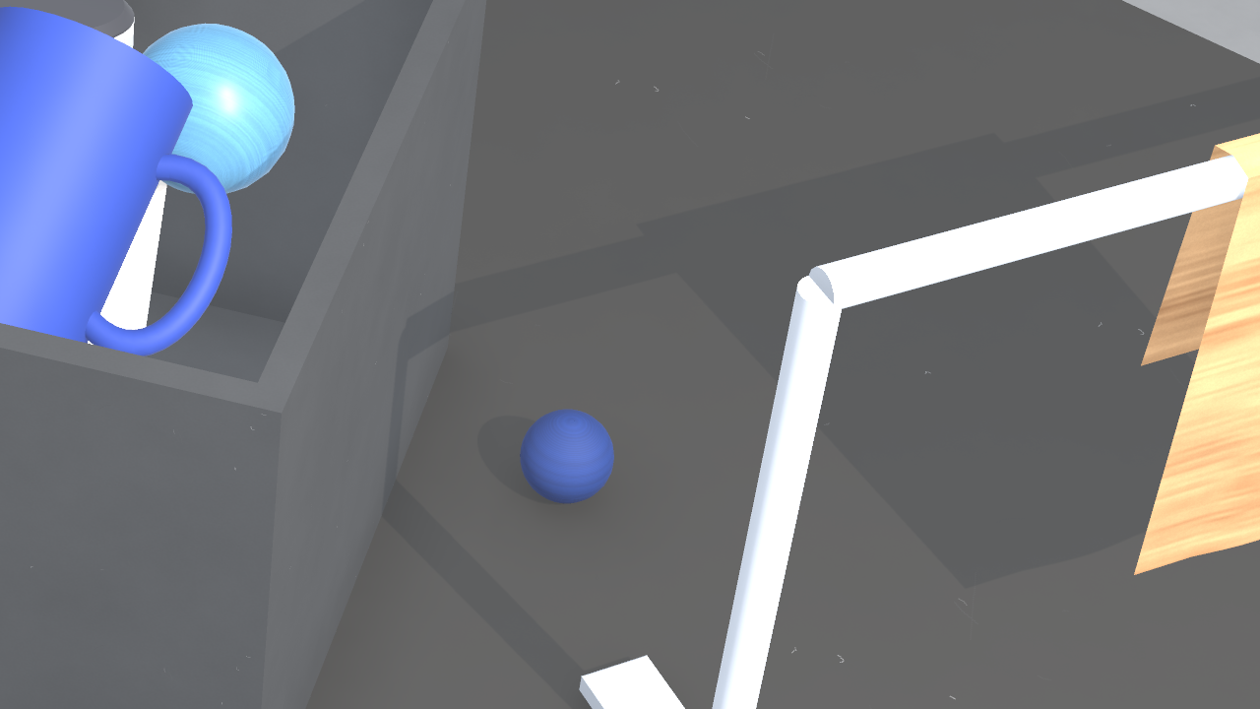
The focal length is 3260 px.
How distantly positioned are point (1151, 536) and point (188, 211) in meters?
0.444

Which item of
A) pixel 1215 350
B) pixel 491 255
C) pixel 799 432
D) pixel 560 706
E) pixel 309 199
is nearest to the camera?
pixel 799 432

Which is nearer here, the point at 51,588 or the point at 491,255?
the point at 51,588

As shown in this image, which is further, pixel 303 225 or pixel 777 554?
pixel 303 225

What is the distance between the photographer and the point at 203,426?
1093 millimetres

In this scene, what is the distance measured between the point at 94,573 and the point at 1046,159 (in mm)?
633

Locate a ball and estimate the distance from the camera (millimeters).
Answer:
(228, 101), 1239 millimeters

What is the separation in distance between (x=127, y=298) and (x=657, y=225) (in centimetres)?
35.3

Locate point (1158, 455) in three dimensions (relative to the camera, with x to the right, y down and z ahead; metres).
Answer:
(0.236, 0.045, 1.455)

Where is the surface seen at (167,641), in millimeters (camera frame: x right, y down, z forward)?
(-165, 102, 1164)

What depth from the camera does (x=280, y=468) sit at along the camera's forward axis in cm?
110.2

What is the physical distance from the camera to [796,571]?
1371 mm

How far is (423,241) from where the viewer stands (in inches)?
51.52

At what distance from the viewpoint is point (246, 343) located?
1.433 metres

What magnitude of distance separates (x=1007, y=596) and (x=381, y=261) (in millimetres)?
328

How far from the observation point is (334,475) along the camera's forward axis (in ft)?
4.000

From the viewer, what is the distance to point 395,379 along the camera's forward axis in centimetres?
131.7

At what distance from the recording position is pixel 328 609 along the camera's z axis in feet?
4.198
